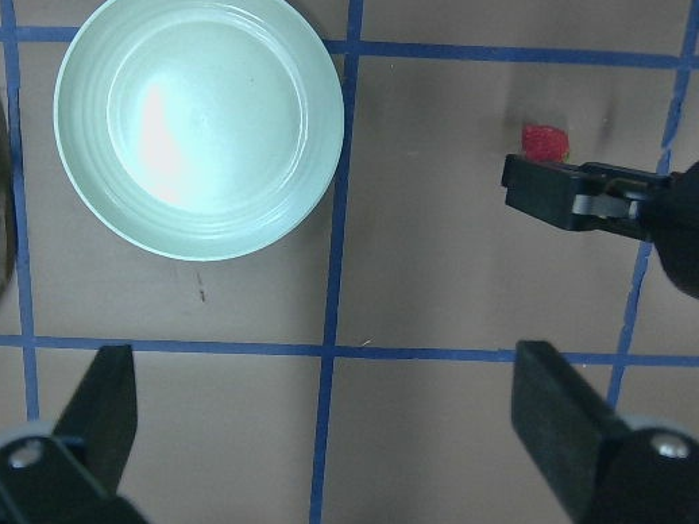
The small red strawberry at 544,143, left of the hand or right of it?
right
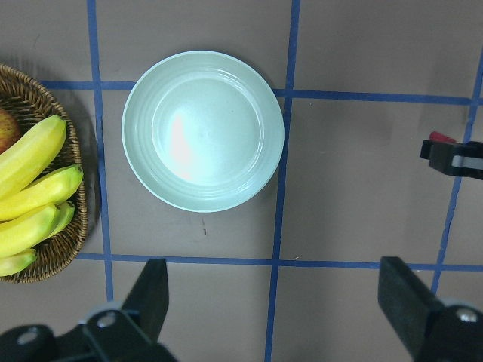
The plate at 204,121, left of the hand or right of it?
left
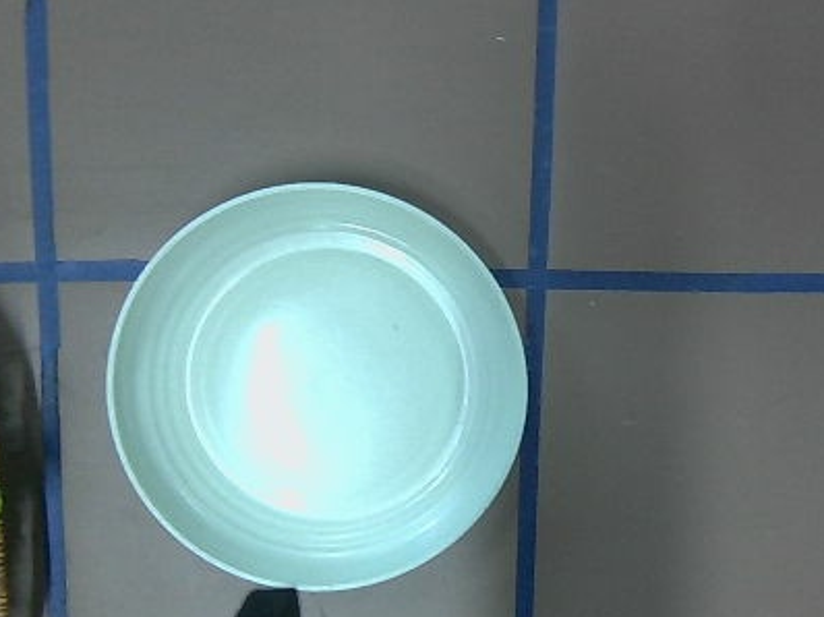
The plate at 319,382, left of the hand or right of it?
left
